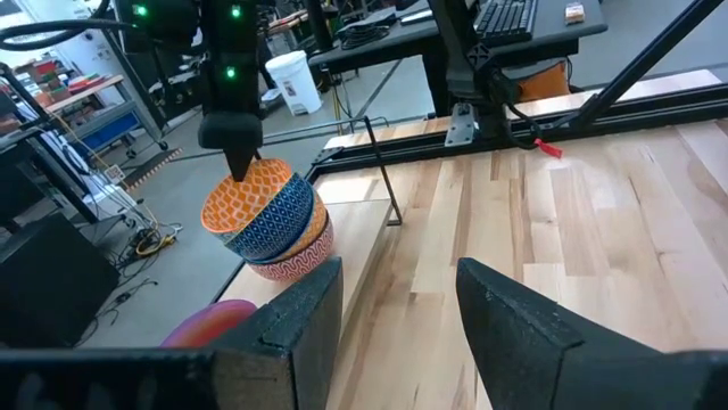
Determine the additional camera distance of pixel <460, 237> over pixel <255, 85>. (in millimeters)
96mm
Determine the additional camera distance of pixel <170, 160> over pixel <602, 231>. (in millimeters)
3392mm
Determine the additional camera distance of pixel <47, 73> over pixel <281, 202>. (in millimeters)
3172mm
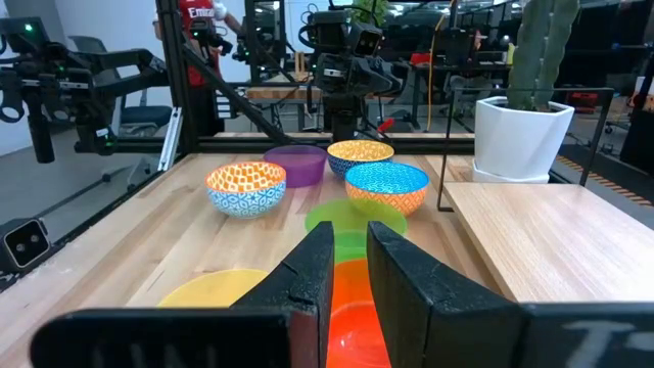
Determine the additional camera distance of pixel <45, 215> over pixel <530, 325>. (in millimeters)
2293mm
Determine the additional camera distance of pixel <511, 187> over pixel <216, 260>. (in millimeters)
69mm
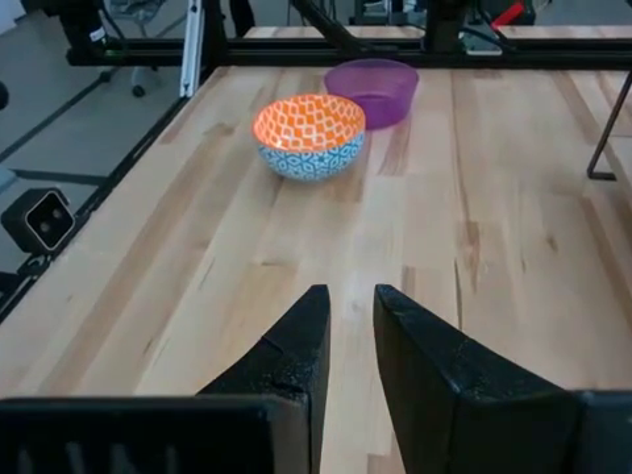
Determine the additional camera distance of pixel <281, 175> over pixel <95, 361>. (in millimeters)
155mm
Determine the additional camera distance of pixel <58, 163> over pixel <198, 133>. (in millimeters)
1657mm
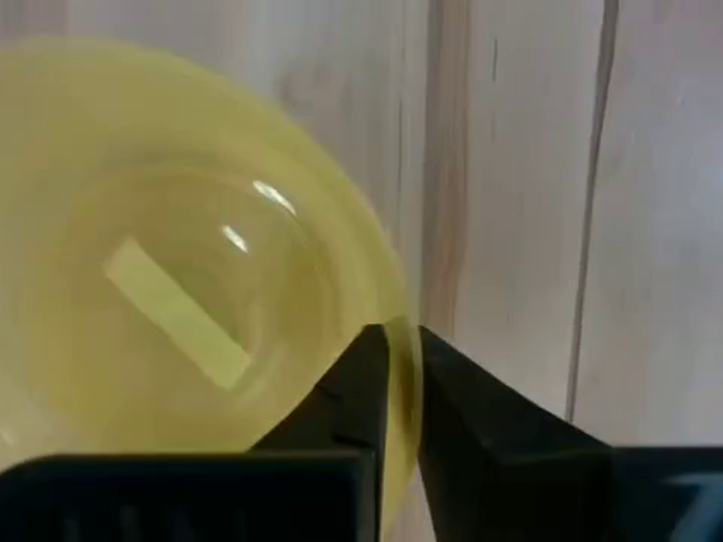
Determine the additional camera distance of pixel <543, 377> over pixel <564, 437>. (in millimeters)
77mm
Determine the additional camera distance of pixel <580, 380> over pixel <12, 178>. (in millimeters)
22mm
